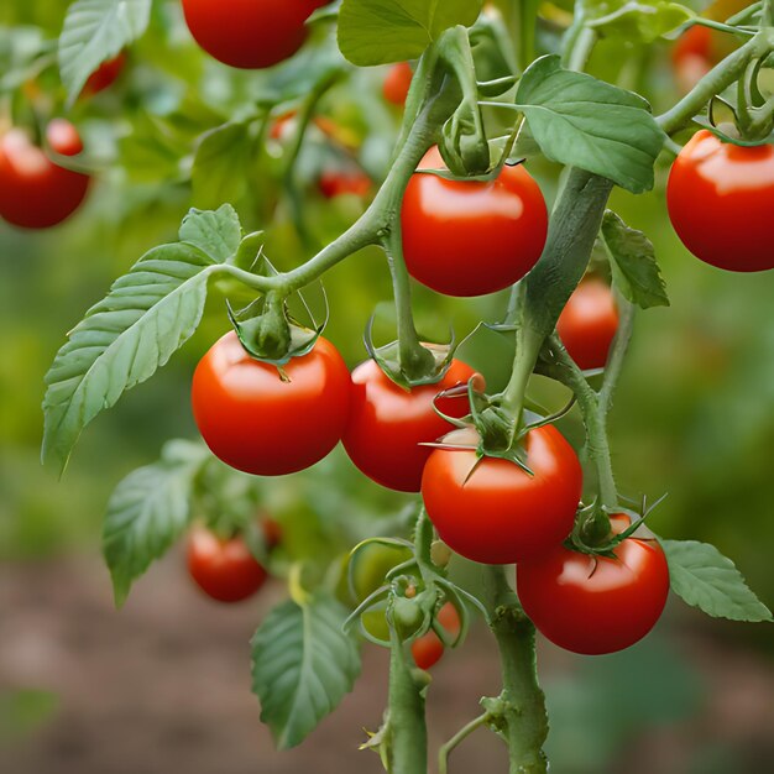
Question: Before the grasp: does the green foliage at x=302, y=665 fit within a 20 mm grip aperture?
a: No
b: Yes
Answer: a

Question: Can you see whether the green leaf at x=132, y=329 or the green foliage at x=302, y=665 is farther from the camera?
a: the green foliage
b: the green leaf
Answer: a

Question: How do the tomato at x=271, y=407 and the green leaf at x=132, y=329 compare in size? Which is bigger?
a: the green leaf
b: the tomato
Answer: a

Question: Estimate the green stem at x=516, y=675's real width, not how big it looks in the image. In millimetres, please.
Answer: 11 mm

